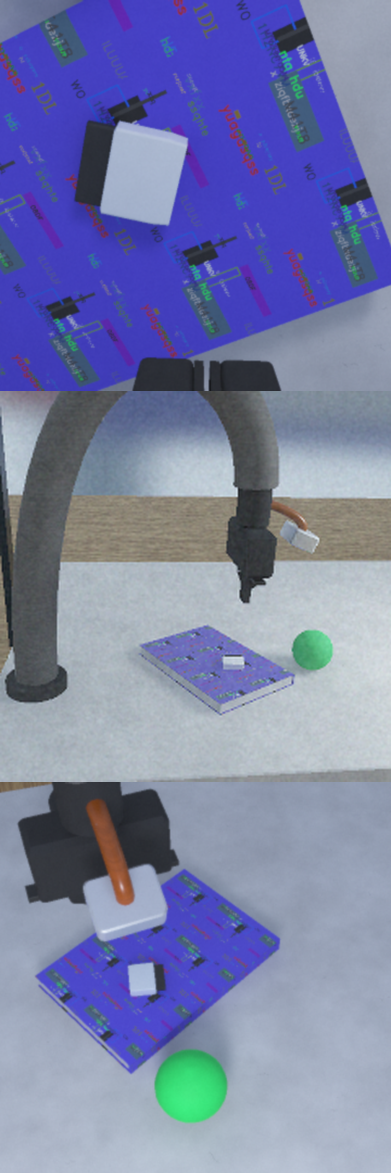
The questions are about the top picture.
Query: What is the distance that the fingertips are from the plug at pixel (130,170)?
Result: 0.11 meters
